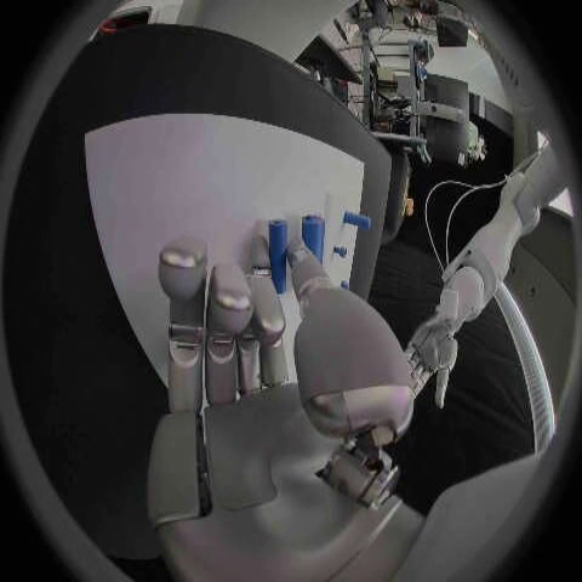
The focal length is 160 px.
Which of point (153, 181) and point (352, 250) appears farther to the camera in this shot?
point (352, 250)

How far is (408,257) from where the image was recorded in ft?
6.900

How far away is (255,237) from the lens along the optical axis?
0.139 meters

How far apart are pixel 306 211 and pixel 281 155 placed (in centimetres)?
6.1

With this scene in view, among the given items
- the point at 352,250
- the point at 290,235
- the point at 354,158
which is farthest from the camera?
the point at 352,250

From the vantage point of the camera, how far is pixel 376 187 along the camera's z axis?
39.7 cm

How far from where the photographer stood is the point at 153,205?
2.84 inches

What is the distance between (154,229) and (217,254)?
0.049 meters

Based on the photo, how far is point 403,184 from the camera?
1062 millimetres

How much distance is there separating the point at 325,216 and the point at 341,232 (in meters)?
0.067

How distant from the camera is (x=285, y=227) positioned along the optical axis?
134 millimetres

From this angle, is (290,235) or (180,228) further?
(290,235)

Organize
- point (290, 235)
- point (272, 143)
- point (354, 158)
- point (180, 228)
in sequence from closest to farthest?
point (180, 228) → point (272, 143) → point (290, 235) → point (354, 158)

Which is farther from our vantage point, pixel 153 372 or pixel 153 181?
pixel 153 372

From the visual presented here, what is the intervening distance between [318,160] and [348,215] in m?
0.099

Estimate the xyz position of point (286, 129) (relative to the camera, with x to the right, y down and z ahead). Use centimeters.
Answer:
(0.0, -12.4, 12.7)

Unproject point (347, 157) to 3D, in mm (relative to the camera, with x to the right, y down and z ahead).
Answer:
(99, -176, 222)

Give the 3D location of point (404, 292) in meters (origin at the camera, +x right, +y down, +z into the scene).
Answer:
(1.268, 0.017, 1.487)

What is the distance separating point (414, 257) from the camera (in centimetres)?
211.7

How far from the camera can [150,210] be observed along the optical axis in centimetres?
7.2

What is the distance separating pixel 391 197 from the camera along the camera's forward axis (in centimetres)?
112.2

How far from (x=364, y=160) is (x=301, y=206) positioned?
0.765 feet
